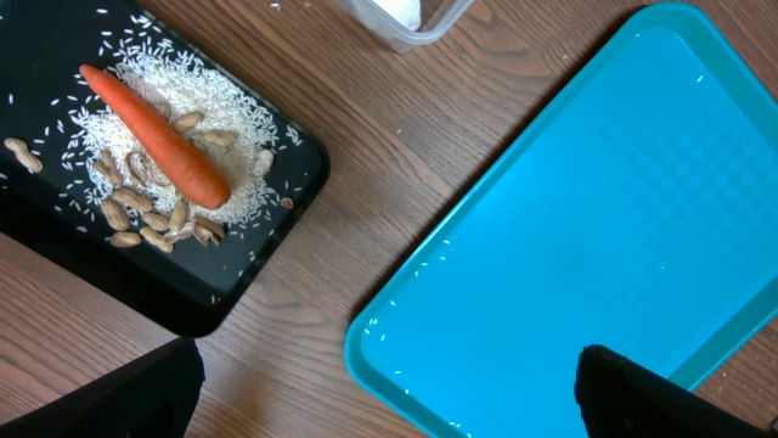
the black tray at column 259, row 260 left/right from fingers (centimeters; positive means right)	-11
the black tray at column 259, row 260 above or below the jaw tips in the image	above
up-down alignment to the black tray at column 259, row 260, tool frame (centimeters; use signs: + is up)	-10
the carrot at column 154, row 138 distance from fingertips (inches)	10
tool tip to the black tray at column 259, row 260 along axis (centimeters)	21
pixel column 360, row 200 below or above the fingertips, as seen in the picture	above
